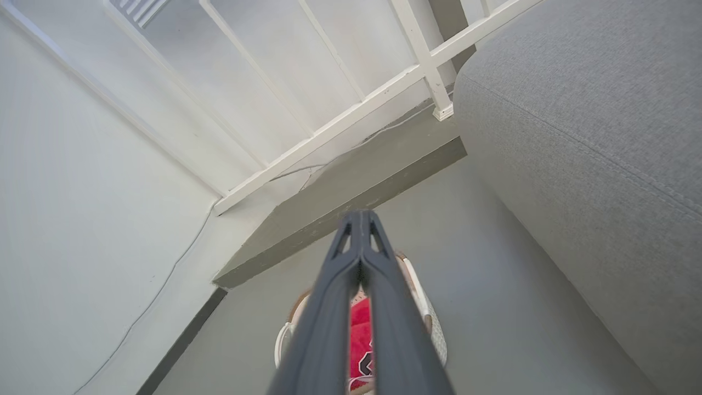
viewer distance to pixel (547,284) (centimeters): 45.1
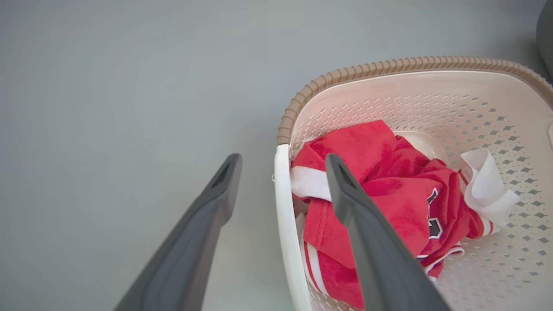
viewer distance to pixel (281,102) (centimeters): 31.6
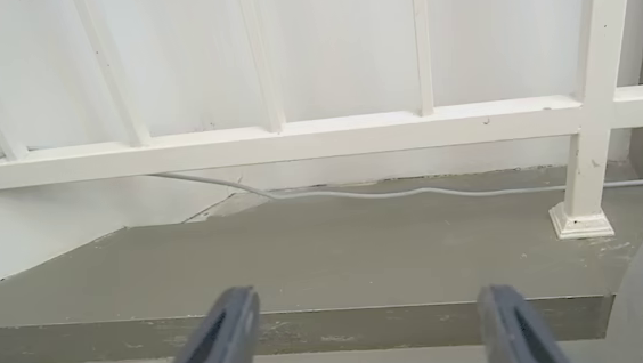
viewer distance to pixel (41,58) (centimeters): 85.9
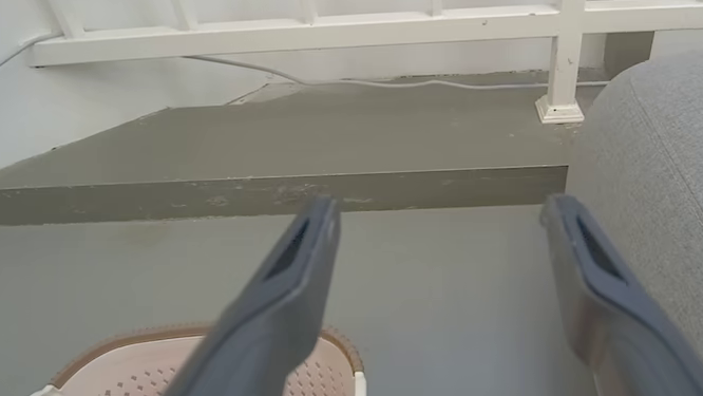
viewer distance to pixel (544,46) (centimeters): 98.3
